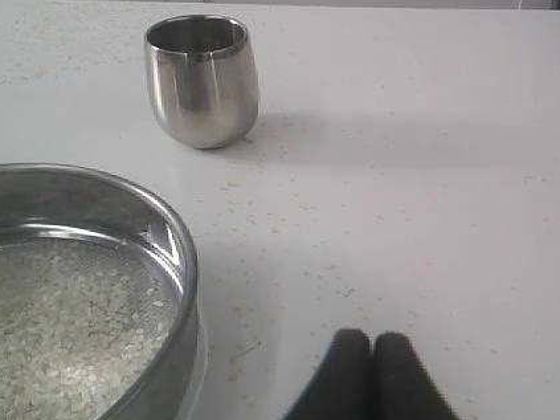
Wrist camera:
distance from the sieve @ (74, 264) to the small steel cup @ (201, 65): 150 mm
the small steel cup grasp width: 74 mm
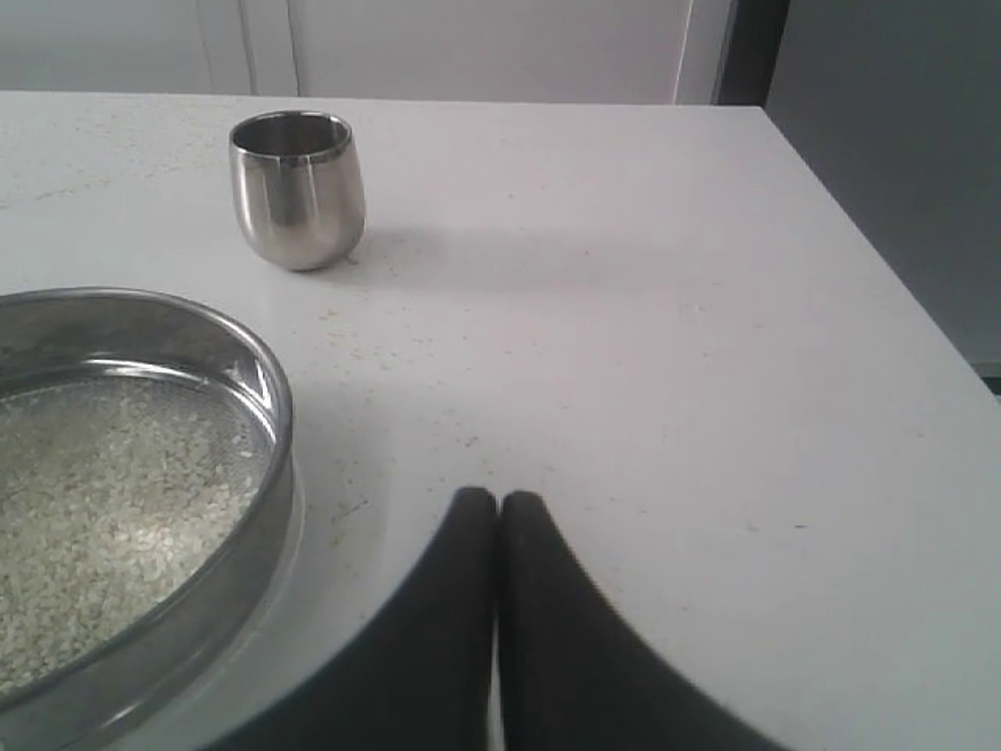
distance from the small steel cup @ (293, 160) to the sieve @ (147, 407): 152 mm
